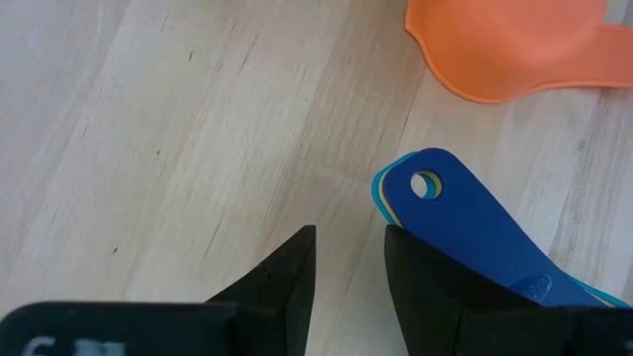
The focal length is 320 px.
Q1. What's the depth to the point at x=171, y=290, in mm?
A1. About 140 mm from the camera.

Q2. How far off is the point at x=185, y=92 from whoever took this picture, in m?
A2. Maybe 0.144 m.

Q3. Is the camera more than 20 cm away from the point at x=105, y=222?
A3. nope

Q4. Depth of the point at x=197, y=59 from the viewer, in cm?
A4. Depth: 14.5 cm.

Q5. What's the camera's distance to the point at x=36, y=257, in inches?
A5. I'd say 5.3 in.

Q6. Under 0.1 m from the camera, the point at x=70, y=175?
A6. nope

